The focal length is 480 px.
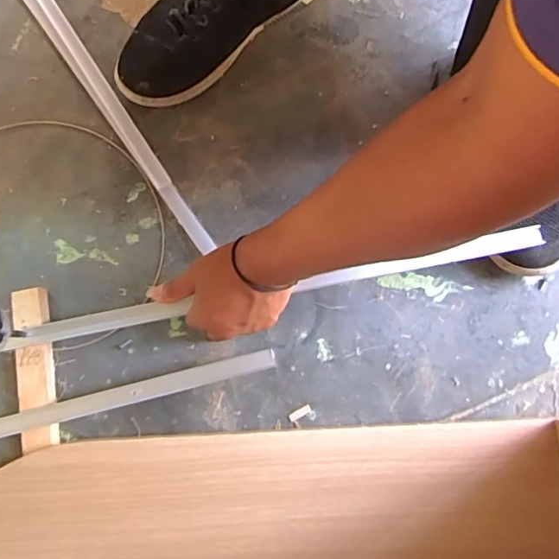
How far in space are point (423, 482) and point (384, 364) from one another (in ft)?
0.365

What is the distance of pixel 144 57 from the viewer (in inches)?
19.63

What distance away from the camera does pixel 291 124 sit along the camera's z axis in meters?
0.527

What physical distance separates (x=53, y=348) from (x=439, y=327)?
1.269 ft

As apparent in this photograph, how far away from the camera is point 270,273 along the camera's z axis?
1.243 ft

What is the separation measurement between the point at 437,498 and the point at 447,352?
0.134 metres

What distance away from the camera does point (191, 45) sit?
0.486 meters

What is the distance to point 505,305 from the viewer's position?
1.618 ft

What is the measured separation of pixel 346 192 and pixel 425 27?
1.233 feet

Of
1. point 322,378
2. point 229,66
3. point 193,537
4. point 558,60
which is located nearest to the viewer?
point 558,60

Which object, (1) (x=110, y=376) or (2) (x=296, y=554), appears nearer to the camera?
(2) (x=296, y=554)

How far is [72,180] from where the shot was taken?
516 mm

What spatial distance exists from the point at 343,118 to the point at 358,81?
4.9 cm

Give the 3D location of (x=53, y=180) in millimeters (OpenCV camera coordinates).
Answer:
(-246, -108, 516)

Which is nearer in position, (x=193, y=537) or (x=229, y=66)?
(x=193, y=537)

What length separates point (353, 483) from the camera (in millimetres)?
427

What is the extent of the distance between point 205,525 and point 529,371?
0.335 m

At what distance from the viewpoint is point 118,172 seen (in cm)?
51.7

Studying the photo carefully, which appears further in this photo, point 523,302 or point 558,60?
point 523,302

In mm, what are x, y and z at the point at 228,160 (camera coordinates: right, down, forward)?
(-55, -129, 516)

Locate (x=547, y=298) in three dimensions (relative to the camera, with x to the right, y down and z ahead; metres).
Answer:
(0.270, 0.019, 0.497)

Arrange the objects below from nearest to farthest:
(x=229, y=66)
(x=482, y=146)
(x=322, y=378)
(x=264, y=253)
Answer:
(x=482, y=146), (x=264, y=253), (x=322, y=378), (x=229, y=66)

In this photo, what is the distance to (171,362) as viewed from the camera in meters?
0.484
